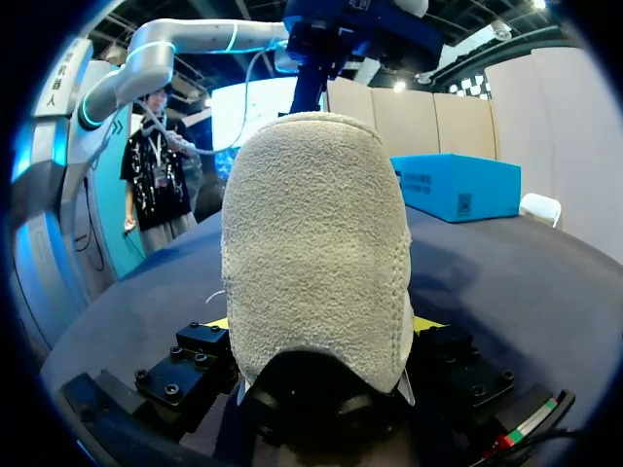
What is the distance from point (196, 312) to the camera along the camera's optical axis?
0.537 feet

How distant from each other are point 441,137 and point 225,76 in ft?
10.57

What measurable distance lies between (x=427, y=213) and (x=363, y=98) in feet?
6.71

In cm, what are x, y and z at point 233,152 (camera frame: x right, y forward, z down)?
(-92.7, 178.3, -87.7)

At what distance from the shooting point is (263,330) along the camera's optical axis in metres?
0.05

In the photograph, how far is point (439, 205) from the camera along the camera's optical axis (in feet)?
1.28

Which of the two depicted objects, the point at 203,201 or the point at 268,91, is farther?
the point at 203,201

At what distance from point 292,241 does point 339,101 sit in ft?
6.91

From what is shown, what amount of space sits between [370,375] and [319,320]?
0.079 feet

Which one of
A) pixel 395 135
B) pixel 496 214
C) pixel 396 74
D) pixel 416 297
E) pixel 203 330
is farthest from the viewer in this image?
pixel 396 74

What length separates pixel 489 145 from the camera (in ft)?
5.77

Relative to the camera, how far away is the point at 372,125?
1.99 m

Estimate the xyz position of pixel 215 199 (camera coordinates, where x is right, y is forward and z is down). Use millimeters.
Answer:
(-1177, 1950, -424)

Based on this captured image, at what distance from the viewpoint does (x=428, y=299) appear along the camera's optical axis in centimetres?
16.4

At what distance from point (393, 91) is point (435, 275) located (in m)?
2.54

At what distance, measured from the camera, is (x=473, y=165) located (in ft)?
1.07

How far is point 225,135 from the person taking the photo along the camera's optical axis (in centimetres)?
155.2

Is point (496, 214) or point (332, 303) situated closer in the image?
point (332, 303)

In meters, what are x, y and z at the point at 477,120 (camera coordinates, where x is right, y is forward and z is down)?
(1.889, 1.692, -1.482)

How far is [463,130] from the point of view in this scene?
5.982 ft

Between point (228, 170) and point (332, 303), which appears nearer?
point (332, 303)

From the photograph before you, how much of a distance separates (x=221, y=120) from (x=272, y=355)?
2.06m

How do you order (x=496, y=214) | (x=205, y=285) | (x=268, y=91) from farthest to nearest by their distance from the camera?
(x=268, y=91), (x=496, y=214), (x=205, y=285)
